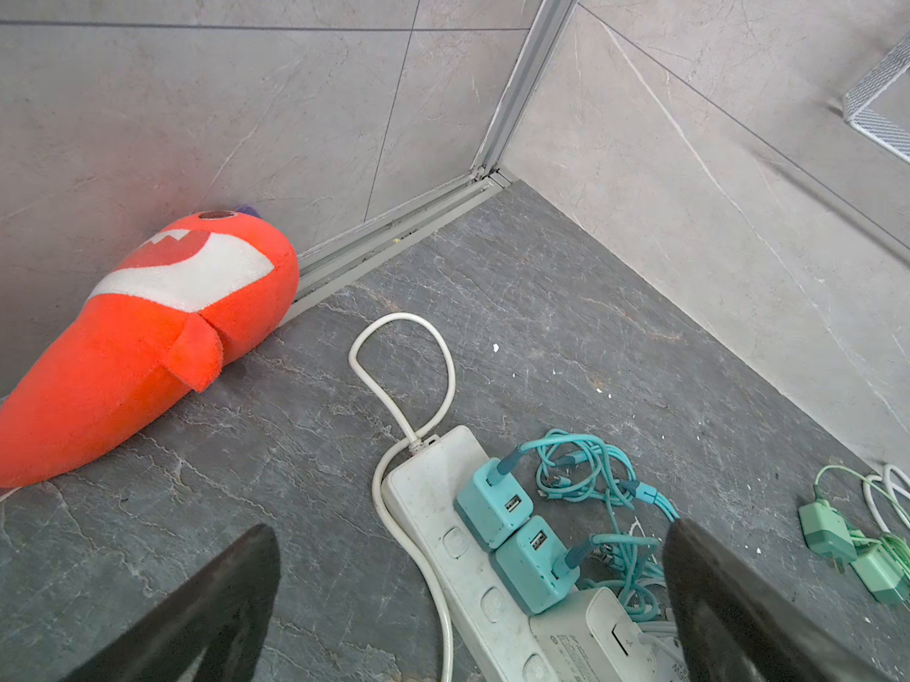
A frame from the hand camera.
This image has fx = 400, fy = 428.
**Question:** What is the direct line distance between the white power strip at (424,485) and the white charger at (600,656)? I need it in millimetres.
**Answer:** 136

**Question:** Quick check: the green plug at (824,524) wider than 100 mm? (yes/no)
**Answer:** No.

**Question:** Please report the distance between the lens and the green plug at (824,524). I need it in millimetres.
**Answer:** 432

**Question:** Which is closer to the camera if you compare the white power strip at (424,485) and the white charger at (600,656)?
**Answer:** white charger

